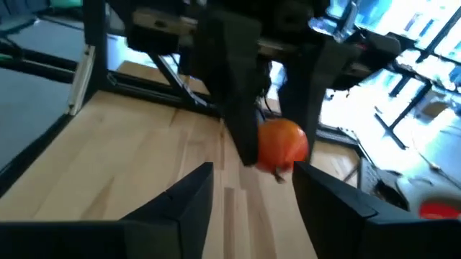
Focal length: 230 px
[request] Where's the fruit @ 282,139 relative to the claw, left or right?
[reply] right
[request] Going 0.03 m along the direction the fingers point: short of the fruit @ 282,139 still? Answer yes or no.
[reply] no
